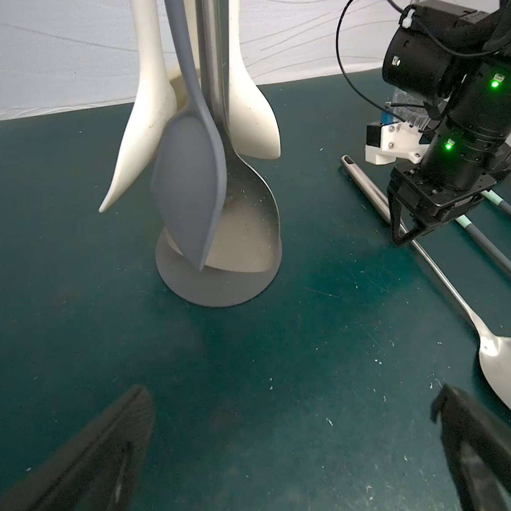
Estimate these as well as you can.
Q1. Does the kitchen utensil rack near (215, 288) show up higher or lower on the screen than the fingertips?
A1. higher

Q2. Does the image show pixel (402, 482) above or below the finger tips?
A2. below

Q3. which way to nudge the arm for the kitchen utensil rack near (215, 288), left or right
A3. left

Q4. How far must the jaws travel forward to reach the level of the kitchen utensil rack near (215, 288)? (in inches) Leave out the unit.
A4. 7.4

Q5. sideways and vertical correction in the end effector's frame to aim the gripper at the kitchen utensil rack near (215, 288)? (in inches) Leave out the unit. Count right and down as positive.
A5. [-3.2, 3.7]

